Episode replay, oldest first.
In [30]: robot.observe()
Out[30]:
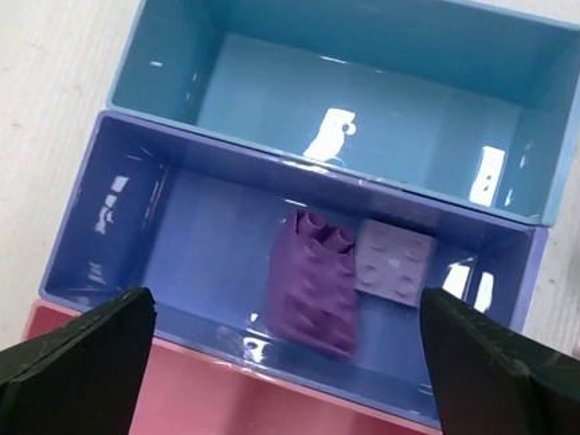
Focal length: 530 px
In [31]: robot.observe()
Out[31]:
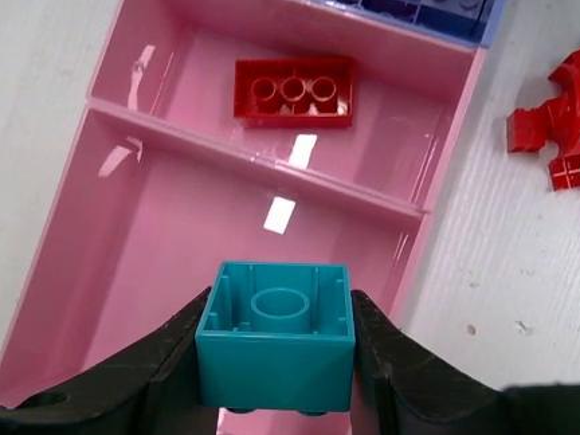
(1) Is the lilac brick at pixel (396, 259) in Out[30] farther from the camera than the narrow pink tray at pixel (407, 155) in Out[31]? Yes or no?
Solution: No
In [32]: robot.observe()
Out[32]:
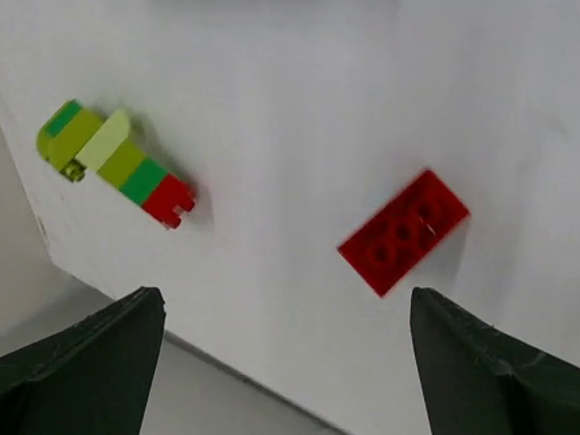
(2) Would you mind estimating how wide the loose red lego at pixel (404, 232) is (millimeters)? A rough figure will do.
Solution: 31 mm
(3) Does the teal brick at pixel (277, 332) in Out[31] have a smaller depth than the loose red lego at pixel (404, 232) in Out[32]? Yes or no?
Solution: Yes
